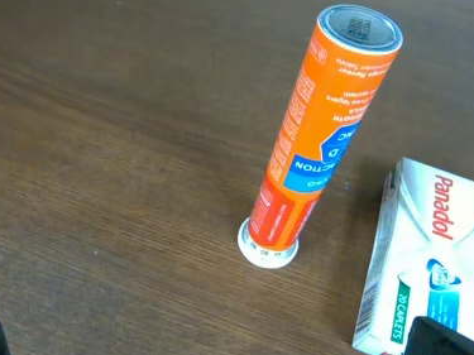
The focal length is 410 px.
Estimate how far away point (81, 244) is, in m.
0.228
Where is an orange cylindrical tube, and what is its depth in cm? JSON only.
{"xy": [357, 38], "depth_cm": 13.0}
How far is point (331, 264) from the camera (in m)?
0.236
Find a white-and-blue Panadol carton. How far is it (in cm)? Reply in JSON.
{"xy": [425, 273], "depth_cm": 20.7}
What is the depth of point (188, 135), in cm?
28.5
